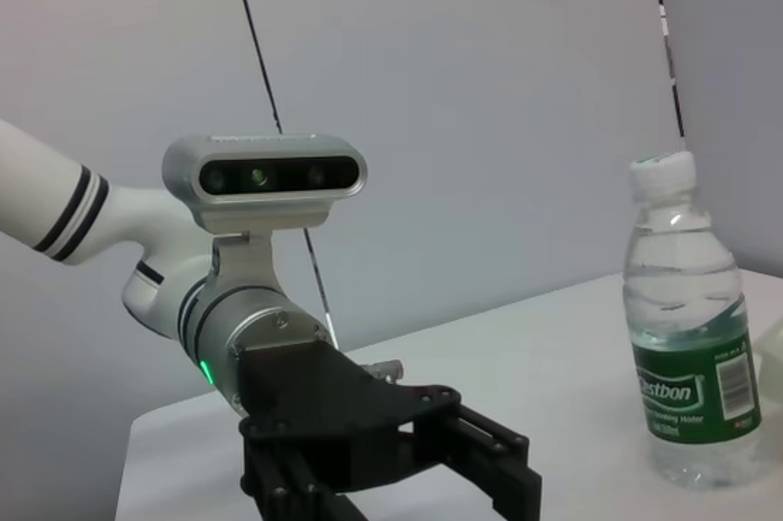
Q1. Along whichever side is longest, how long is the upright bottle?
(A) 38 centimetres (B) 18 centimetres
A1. B

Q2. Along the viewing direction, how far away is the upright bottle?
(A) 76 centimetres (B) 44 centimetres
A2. B

